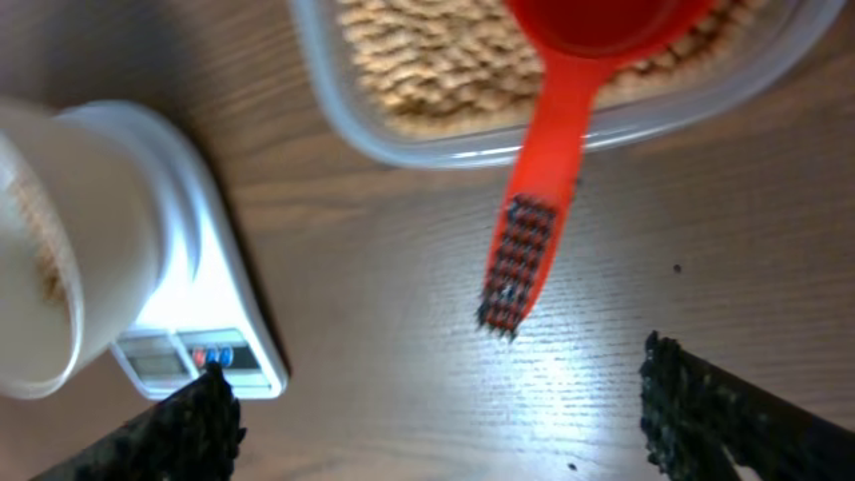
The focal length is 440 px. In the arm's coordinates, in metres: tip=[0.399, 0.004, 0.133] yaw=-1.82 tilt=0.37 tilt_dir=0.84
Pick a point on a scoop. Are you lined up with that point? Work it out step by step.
Scoop: pixel (592, 35)
Going straight down, the gripper lands at: (483, 293)
Offset right in the picture ≈ 0.029 m
Offset up in the picture ≈ 0.086 m
Picture right, in the arm's axes = (cos(yaw), sin(yaw)) = (cos(-1.82), sin(-1.82)) = (-0.247, -0.969)
Picture up, in the arm's axes = (-sin(yaw), cos(yaw)) = (0.969, -0.247)
Move = offset right * picture right + offset up * picture up = 0.029 * (-0.247, -0.969) + 0.086 * (0.969, -0.247) = (0.076, -0.049) m
New position = tip + move = (0.399, 0.004) + (0.076, -0.049) = (0.475, -0.045) m
Length of the move = sqrt(0.076^2 + (-0.049)^2) = 0.090 m
Lined up (within 0.02 m)? 0.090 >= 0.02, so no
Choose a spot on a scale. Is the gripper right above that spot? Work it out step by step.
Scale: pixel (201, 326)
Going straight down, the gripper lands at: (483, 293)
Offset right in the picture ≈ -0.213 m
Offset up in the picture ≈ -0.080 m
Picture right, in the arm's axes = (cos(yaw), sin(yaw)) = (cos(-1.82), sin(-1.82)) = (-0.247, -0.969)
Picture up, in the arm's axes = (-sin(yaw), cos(yaw)) = (0.969, -0.247)
Move = offset right * picture right + offset up * picture up = -0.213 * (-0.247, -0.969) + (-0.080) * (0.969, -0.247) = (-0.025, 0.226) m
New position = tip + move = (0.399, 0.004) + (-0.025, 0.226) = (0.374, 0.230) m
Length of the move = sqrt((-0.025)^2 + 0.226^2) = 0.227 m
Lined up (within 0.02 m)? 0.227 >= 0.02, so no
